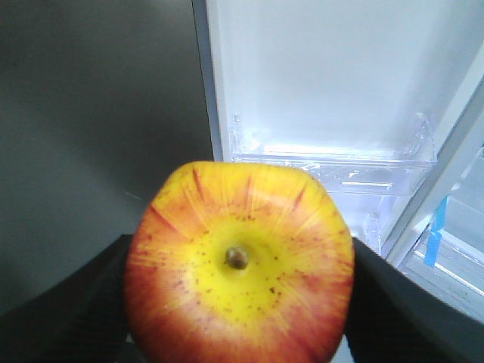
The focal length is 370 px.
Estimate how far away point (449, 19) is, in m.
0.437
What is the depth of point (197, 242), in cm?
9.6
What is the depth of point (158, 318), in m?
0.087
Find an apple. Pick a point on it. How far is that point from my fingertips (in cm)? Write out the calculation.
Where the fingertips would meet: pixel (243, 262), depth ~ 12.0 cm
Apple: pixel (240, 264), depth ~ 9.5 cm
Forward = object depth - fingertip depth = 9.5 - 12.0 = -2.5 cm
Right of the fingertips ~ -0.1 cm
Down from the fingertips ~ -0.6 cm
Straight-line distance = sqrt(forward**2 + right**2 + down**2) = sqrt((-2.5)**2 + (-0.1)**2 + (-0.6)**2) = 2.6 cm
